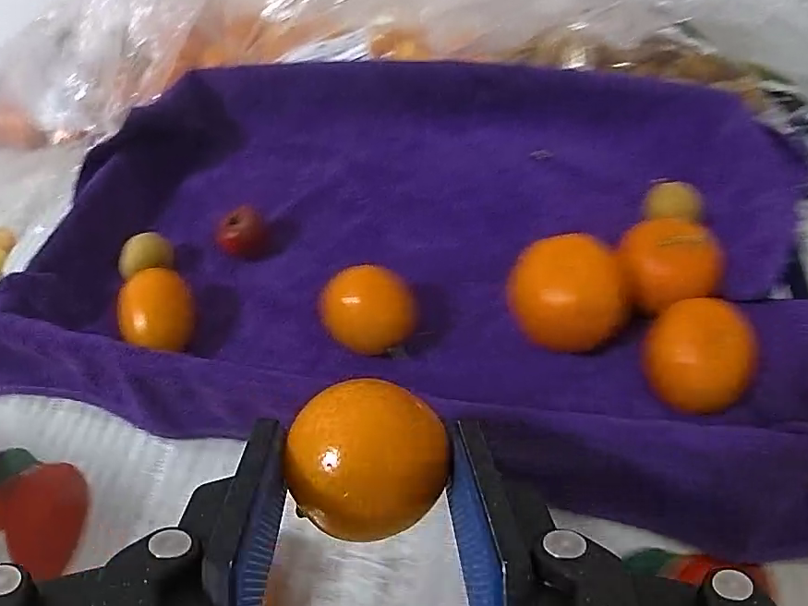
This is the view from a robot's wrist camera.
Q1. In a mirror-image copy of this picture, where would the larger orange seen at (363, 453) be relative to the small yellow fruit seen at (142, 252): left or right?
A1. left

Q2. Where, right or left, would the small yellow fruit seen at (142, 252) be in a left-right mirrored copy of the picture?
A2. right

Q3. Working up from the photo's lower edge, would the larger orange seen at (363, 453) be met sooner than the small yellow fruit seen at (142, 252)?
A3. yes

